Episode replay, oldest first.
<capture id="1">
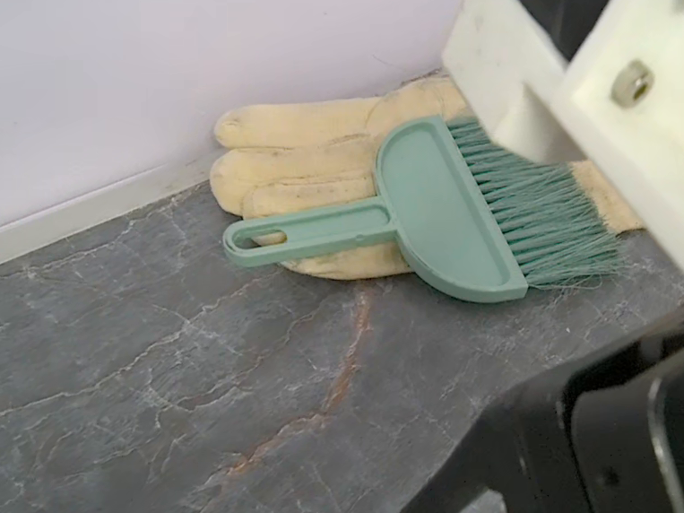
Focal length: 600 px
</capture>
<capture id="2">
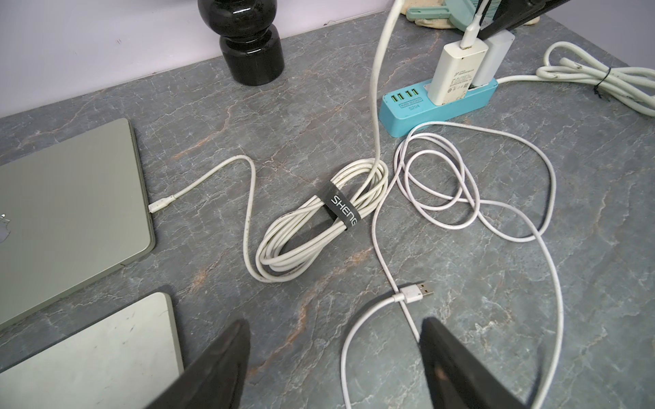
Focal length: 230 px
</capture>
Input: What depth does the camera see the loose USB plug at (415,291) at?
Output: About 8.5in.
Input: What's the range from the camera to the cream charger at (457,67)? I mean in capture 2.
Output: About 9.9in.
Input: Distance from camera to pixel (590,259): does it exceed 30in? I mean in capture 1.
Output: No.
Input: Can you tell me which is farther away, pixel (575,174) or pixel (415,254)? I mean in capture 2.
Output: Pixel (575,174).
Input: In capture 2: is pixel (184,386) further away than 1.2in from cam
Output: Yes.
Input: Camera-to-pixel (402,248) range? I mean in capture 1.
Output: About 12.4in.
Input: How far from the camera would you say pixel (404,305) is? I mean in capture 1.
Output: About 12.1in.
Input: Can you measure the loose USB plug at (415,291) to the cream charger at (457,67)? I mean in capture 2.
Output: About 9.0in.
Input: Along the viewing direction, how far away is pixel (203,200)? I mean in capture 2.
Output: About 11.0in.
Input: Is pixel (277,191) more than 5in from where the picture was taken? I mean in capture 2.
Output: Yes.
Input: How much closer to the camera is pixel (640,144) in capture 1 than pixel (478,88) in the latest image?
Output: 8.6in.
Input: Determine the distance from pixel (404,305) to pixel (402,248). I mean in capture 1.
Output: About 1.1in.
